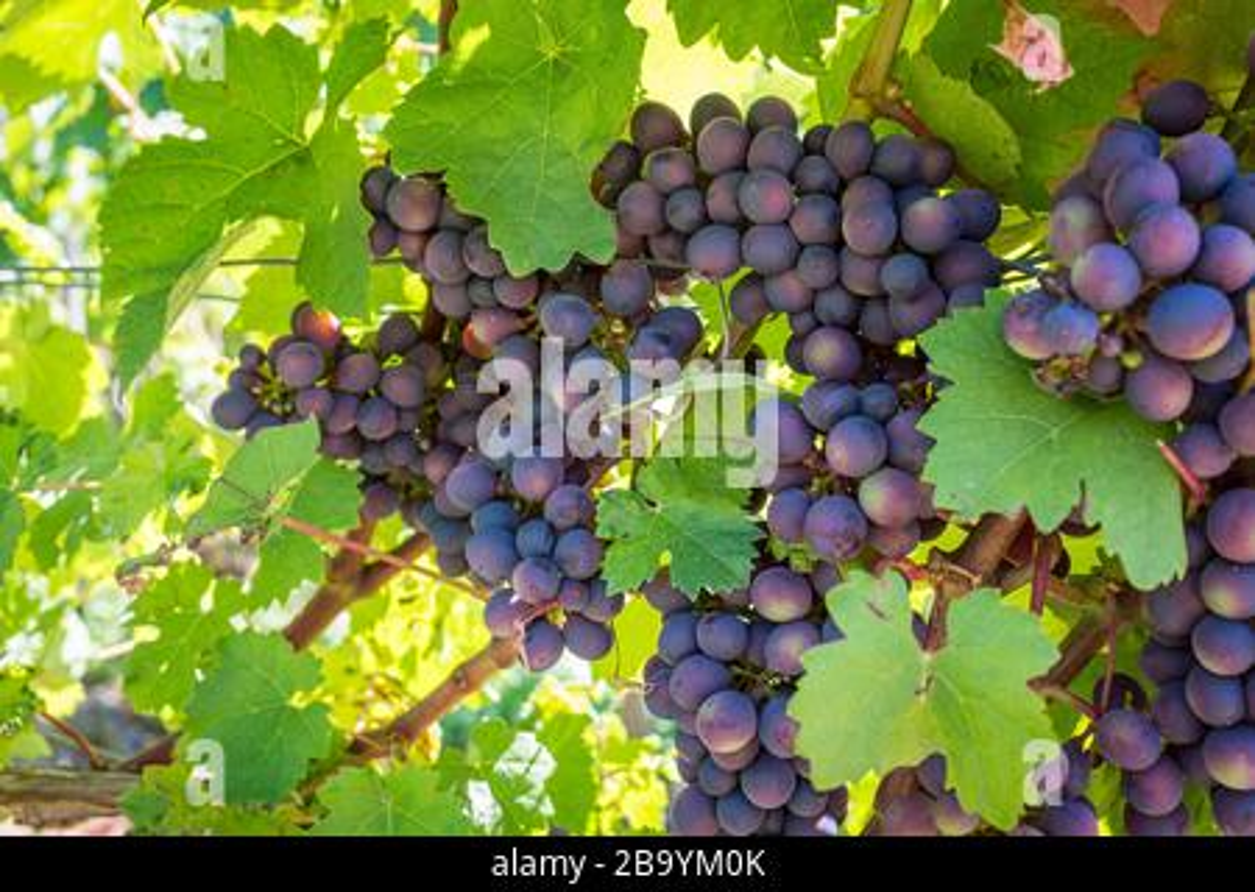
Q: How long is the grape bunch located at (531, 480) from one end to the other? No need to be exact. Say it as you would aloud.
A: Thirteen centimetres.
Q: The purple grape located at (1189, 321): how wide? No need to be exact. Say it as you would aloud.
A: Two centimetres.
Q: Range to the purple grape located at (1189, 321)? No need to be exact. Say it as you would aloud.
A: Fifty-one centimetres.
